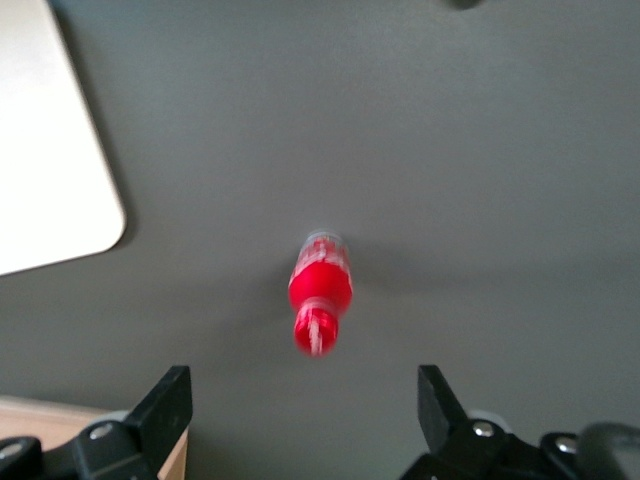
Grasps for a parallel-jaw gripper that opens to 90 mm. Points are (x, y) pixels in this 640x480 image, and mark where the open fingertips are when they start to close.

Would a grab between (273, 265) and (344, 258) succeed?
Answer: No

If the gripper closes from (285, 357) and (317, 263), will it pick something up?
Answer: Yes

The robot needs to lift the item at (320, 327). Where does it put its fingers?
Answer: [[280, 307], [351, 329]]

